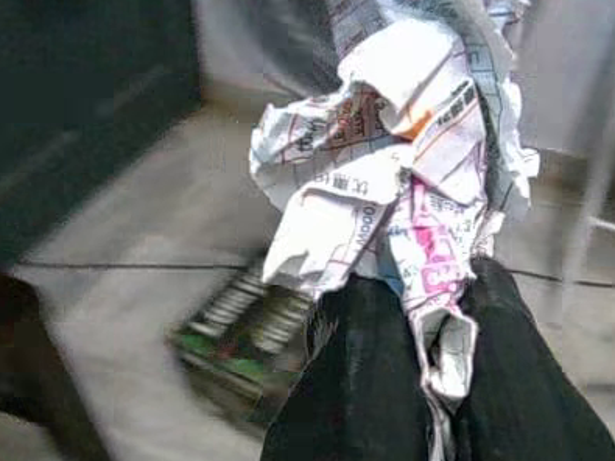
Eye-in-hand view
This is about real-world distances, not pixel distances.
The Euclidean distance from the spot at (418, 31) to the spot at (287, 231) measures 3.4 cm.
The Euclidean distance from the spot at (527, 351) to the spot at (369, 97) measures 4.0 cm.
Between the spot at (418, 31) and the spot at (548, 362), the one closer to the camera is the spot at (548, 362).
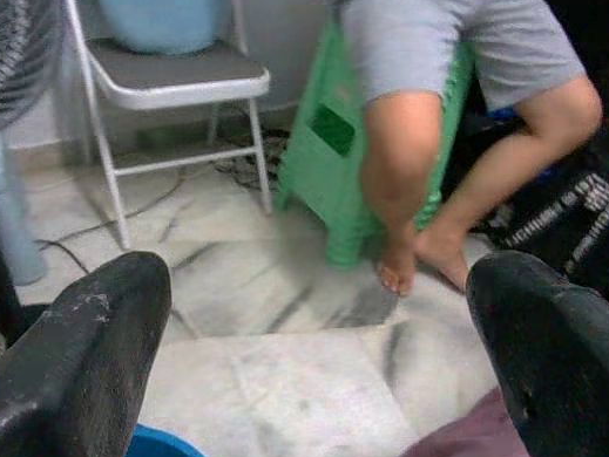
The Euclidean distance from the spot at (15, 35) to the spot at (566, 339) measures 57.0 cm.
The Euclidean distance from the spot at (234, 280) to the spot at (60, 339) measures 105.8 cm.
Between the spot at (520, 359) and the spot at (60, 339), the one closer to the camera is the spot at (60, 339).
